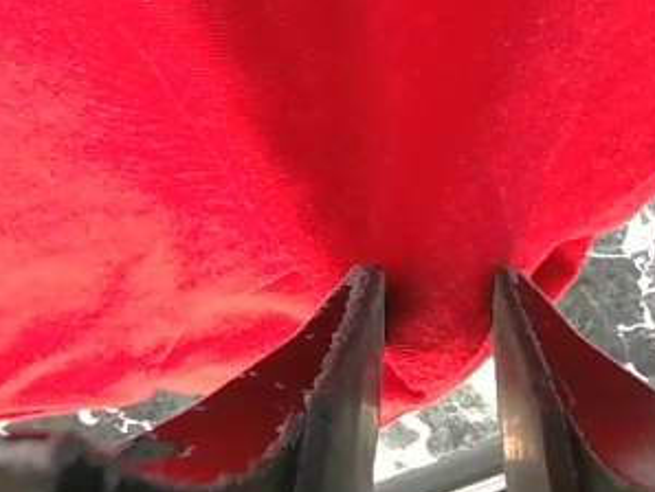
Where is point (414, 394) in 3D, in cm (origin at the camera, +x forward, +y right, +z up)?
(18.2, 1.8, -3.1)

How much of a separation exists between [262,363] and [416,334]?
6.9 cm

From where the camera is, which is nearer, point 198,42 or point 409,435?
point 198,42

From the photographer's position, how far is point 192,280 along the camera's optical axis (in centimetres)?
20.2

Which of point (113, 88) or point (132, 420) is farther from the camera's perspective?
point (132, 420)

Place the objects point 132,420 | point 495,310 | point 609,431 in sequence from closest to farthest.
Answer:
point 609,431
point 495,310
point 132,420

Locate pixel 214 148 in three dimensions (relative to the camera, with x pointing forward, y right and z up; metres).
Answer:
(0.177, -0.022, 0.020)

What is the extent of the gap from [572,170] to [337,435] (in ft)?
0.33

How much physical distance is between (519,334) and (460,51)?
65 mm

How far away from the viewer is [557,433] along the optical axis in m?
0.08

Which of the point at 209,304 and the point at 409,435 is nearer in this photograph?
the point at 209,304

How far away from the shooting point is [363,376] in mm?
110

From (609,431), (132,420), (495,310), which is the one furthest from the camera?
(132,420)

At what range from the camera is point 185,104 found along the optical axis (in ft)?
0.56

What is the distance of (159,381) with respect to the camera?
0.23 meters

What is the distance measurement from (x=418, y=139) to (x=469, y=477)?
0.15m

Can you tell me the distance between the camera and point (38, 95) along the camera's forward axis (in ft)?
0.58

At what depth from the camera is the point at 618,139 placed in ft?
0.55

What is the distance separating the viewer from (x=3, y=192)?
7.53 inches

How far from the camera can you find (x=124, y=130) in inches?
7.03

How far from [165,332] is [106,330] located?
1.3 cm

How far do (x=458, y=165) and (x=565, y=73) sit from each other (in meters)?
0.03

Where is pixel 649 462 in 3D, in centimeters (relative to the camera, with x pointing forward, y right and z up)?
(6.9, 2.6, -1.8)
